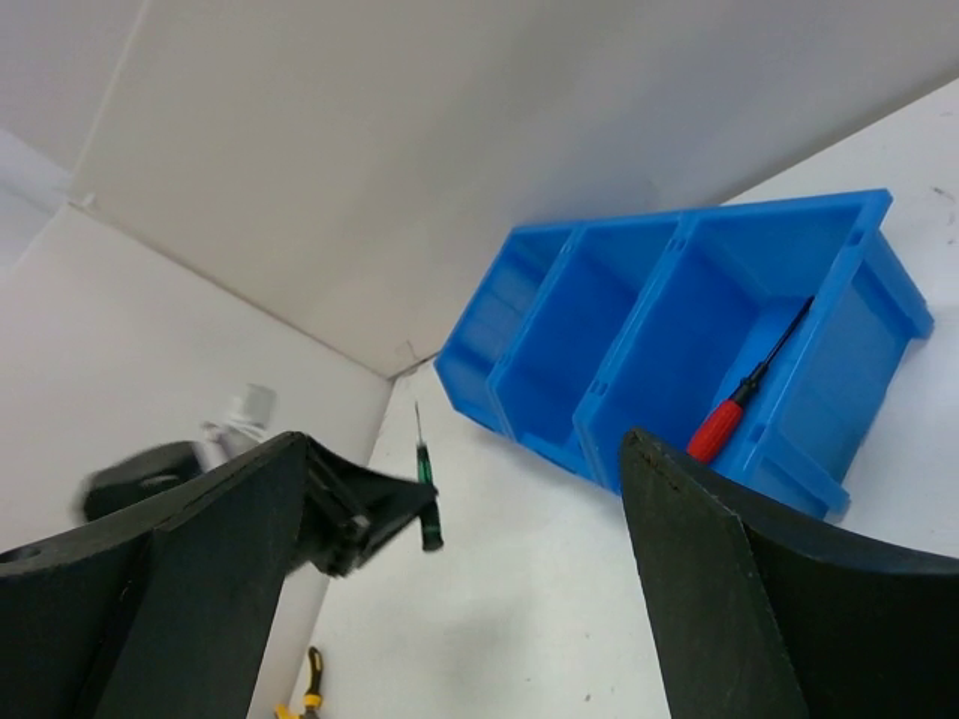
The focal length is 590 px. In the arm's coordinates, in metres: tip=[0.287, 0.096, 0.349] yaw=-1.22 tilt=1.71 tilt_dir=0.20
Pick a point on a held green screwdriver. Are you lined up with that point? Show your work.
Held green screwdriver: at (429, 502)
Going straight down, the gripper lands: below the picture
Offset right in the picture: about -0.215 m
Offset up in the picture: about 0.187 m
Picture right, in the arm's axes = (cos(yaw), sin(yaw)) = (cos(-1.22), sin(-1.22)) = (0.344, -0.939)
Picture up, in the arm's axes = (-sin(yaw), cos(yaw)) = (0.939, 0.344)
Move = offset right * picture right + offset up * picture up = -0.215 * (0.344, -0.939) + 0.187 * (0.939, 0.344) = (0.102, 0.266) m
Target = tip + move = (0.287, 0.096) + (0.102, 0.266) = (0.389, 0.362) m
Distance to move = sqrt(0.102^2 + 0.266^2) = 0.285 m
Lined up (within 0.02 m)? 0.285 >= 0.02, so no
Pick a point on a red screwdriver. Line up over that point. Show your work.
Red screwdriver: at (727, 429)
Going straight down, the gripper lands: below the picture
Offset right in the picture: about -0.029 m
Offset up in the picture: about 0.227 m
Picture right, in the arm's axes = (cos(yaw), sin(yaw)) = (cos(-1.22), sin(-1.22)) = (0.344, -0.939)
Picture up, in the arm's axes = (-sin(yaw), cos(yaw)) = (0.939, 0.344)
Move = offset right * picture right + offset up * picture up = -0.029 * (0.344, -0.939) + 0.227 * (0.939, 0.344) = (0.203, 0.105) m
Target = tip + move = (0.287, 0.096) + (0.203, 0.105) = (0.490, 0.201) m
Distance to move = sqrt(0.203^2 + 0.105^2) = 0.229 m
Lined up to begin with (within 0.02 m)? 0.229 >= 0.02, so no
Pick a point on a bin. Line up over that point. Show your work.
Bin: at (660, 322)
Going straight down, the gripper lands: below the picture
Offset right in the picture: about -0.017 m
Offset up in the picture: about 0.280 m
Picture right, in the arm's axes = (cos(yaw), sin(yaw)) = (cos(-1.22), sin(-1.22)) = (0.344, -0.939)
Picture up, in the arm's axes = (-sin(yaw), cos(yaw)) = (0.939, 0.344)
Move = offset right * picture right + offset up * picture up = -0.017 * (0.344, -0.939) + 0.280 * (0.939, 0.344) = (0.257, 0.112) m
Target = tip + move = (0.287, 0.096) + (0.257, 0.112) = (0.544, 0.208) m
Distance to move = sqrt(0.257^2 + 0.112^2) = 0.280 m
Lined up to begin with (within 0.02 m)? 0.280 >= 0.02, so no
